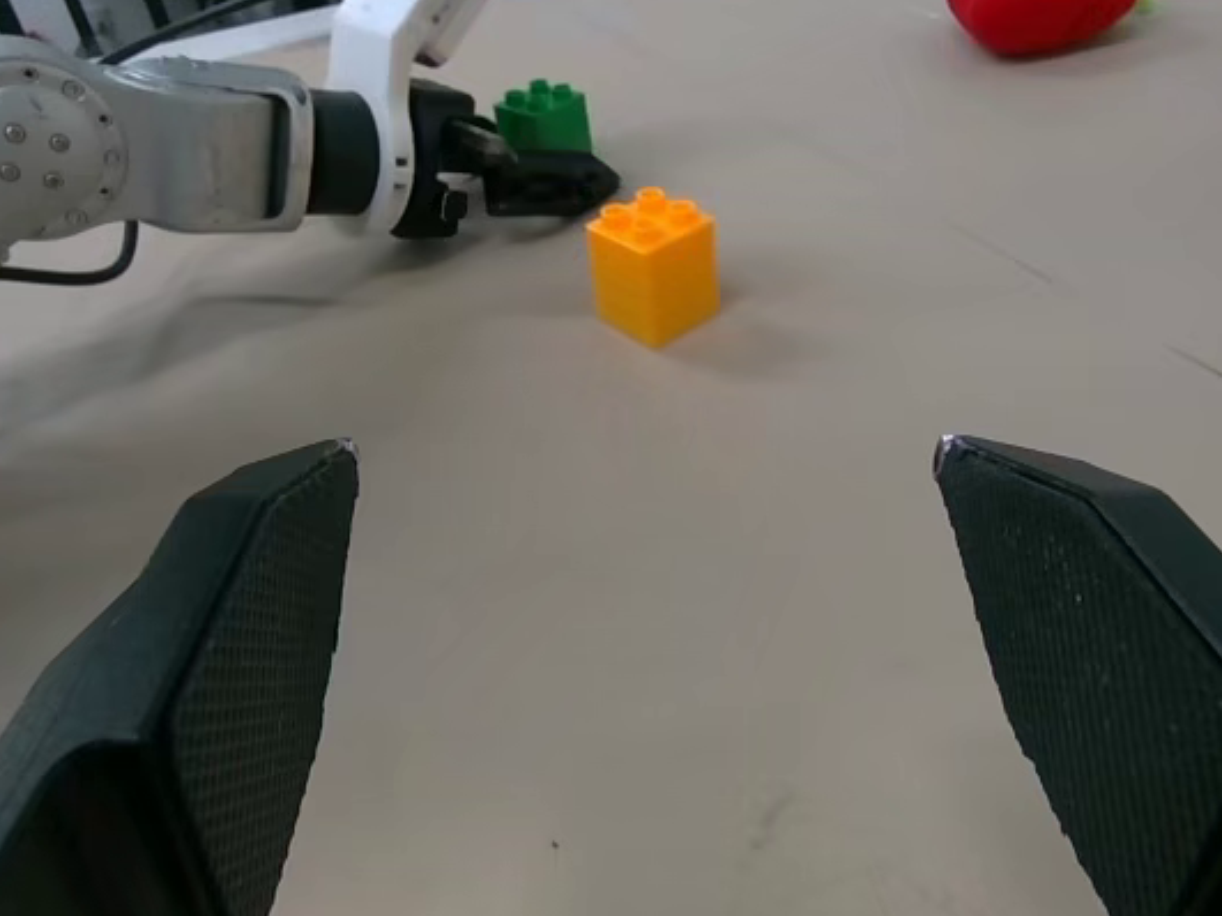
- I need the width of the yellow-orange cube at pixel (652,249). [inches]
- around 1.7 in
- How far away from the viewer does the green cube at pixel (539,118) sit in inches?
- around 16.1 in
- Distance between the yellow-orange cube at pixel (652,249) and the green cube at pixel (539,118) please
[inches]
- around 5.4 in
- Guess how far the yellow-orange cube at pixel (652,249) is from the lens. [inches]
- around 11.8 in
